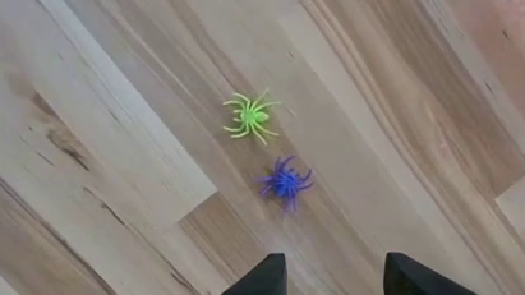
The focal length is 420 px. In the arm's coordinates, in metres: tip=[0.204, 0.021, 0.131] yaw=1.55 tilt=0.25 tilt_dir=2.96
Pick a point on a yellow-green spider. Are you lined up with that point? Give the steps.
Yellow-green spider: pixel (251, 116)
Where the gripper would land: (309, 203)
Error right in the picture ≈ -0.036 m
Error up in the picture ≈ 0.052 m
Picture right, in the arm's axes = (cos(yaw), sin(yaw)) = (cos(1.55), sin(1.55)) = (0.021, 1.000)
Picture up, in the arm's axes = (-sin(yaw), cos(yaw)) = (-1.000, 0.021)
Move = error right × picture right + error up × picture up = -0.036 × (0.021, 1.000) + 0.052 × (-1.000, 0.021) = (-0.053, -0.035) m
Goal = tip + move = (0.204, 0.021) + (-0.053, -0.035) = (0.151, -0.014) m
Distance to move = √((-0.053)² + (-0.035)²) = 0.064 m
Lined up (within 0.02 m)? 0.064 ≥ 0.02, so no
